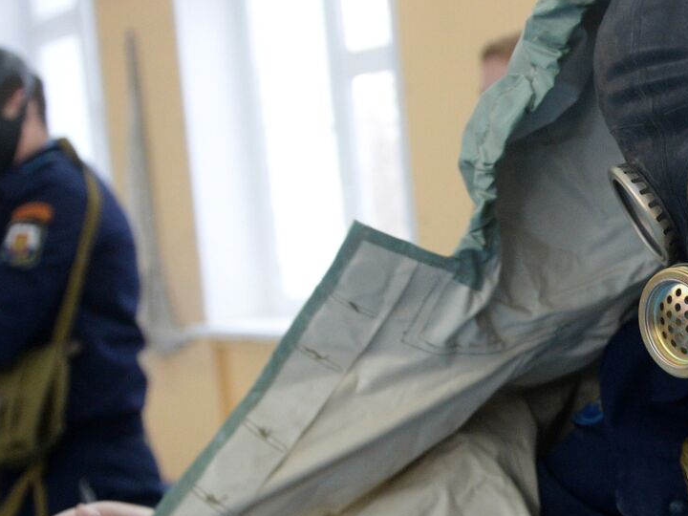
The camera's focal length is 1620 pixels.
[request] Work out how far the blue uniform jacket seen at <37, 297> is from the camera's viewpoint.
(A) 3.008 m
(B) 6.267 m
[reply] A
